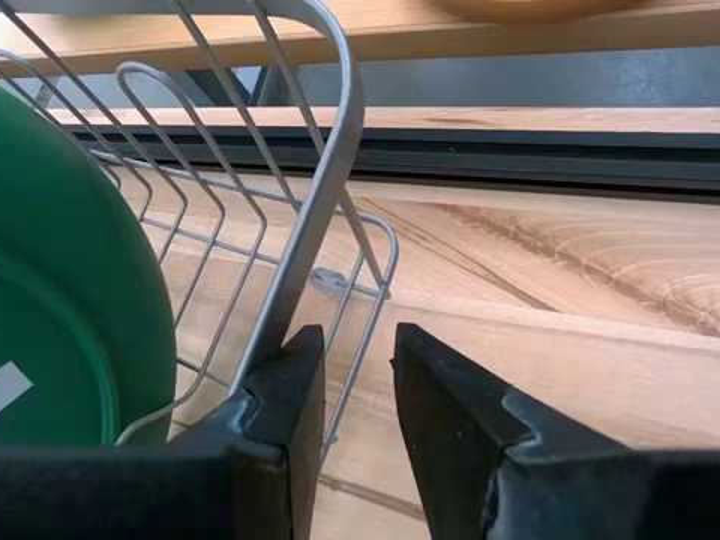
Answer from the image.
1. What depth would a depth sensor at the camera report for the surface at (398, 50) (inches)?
12.2
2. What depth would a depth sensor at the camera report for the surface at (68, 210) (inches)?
5.5
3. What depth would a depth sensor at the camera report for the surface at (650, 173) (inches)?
8.3
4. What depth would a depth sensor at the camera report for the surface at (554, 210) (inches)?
9.0
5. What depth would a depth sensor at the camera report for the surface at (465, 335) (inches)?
8.7
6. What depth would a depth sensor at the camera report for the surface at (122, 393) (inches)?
6.7
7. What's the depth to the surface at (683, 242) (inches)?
8.2
